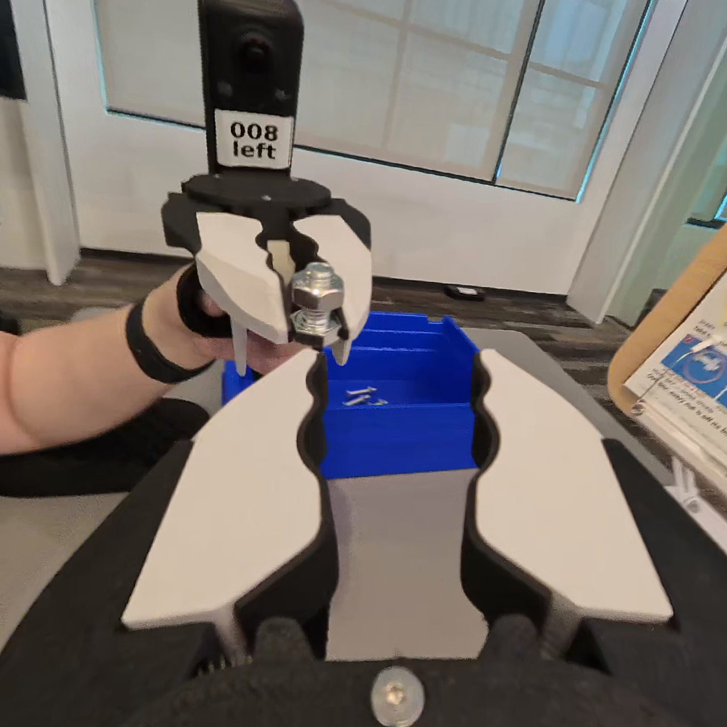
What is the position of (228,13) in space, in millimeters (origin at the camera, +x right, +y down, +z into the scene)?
(-55, -149, 209)

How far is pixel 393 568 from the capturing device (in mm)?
389

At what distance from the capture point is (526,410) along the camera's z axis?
0.322 ft

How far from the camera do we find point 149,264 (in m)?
2.79

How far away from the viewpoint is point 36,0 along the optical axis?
208.5 centimetres

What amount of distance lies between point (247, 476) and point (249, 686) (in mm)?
39

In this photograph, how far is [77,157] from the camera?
2.51m

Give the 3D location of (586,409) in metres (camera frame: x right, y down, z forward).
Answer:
(0.351, 0.074, 0.675)

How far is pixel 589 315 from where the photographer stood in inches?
132.99

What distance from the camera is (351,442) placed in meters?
0.44

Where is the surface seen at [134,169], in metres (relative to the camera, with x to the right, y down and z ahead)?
(-1.175, -1.011, 2.582)

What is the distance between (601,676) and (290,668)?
3.5 cm

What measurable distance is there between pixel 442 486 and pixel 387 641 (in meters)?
0.18

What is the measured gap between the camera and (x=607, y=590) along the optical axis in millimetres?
61

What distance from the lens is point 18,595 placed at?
336 millimetres
